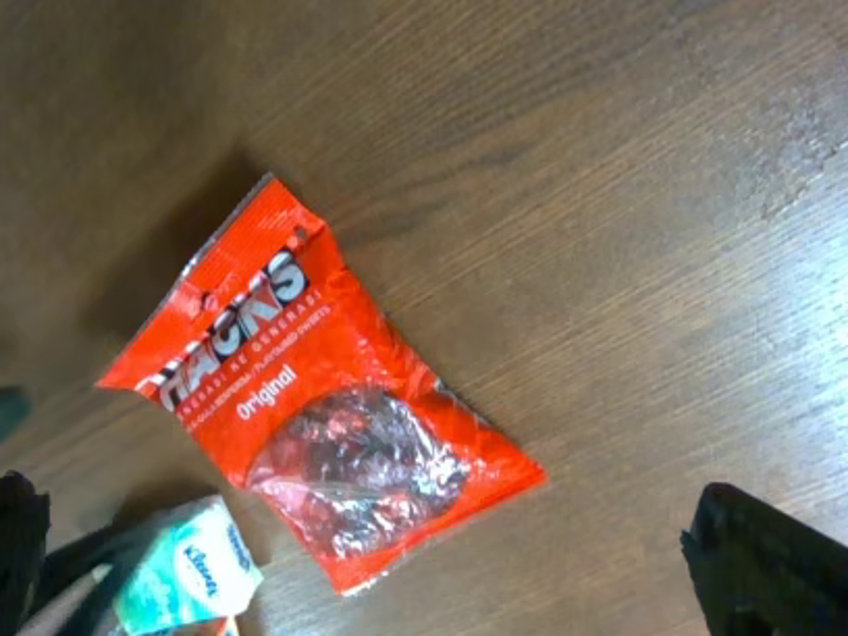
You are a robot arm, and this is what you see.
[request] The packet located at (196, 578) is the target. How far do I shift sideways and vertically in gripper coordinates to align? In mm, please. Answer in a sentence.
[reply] The sideways and vertical offset from the gripper's axis to the packet located at (196, 578) is 81 millimeters to the left and 198 millimeters down.
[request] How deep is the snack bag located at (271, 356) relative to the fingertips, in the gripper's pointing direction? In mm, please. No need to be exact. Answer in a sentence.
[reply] Counting only the direction the gripper points, the snack bag located at (271, 356) is ahead of the jaw tips by 155 millimeters.
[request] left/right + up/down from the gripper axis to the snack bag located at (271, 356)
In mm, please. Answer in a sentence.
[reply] Aligning the claw with the snack bag located at (271, 356) in the gripper frame takes 37 millimeters to the left and 71 millimeters down.
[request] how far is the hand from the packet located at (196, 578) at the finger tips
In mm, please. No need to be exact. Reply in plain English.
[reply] Straight-line range from the fingertips to the packet located at (196, 578): 267 millimeters.
